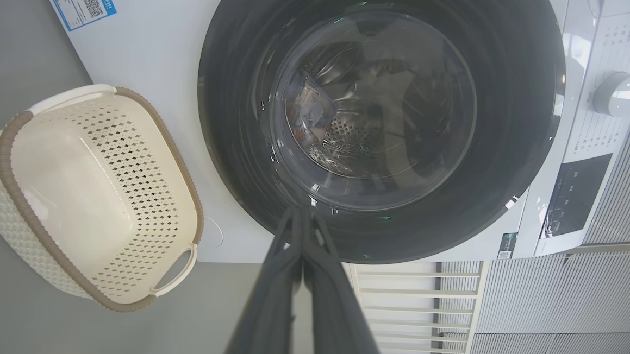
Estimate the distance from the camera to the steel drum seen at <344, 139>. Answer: 0.432 m
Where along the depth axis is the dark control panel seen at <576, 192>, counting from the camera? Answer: 0.395 m
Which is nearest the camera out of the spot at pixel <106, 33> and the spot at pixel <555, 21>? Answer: the spot at pixel <555, 21>
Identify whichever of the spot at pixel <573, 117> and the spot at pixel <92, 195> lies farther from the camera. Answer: the spot at pixel <92, 195>
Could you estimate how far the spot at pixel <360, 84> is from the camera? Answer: 0.388 m
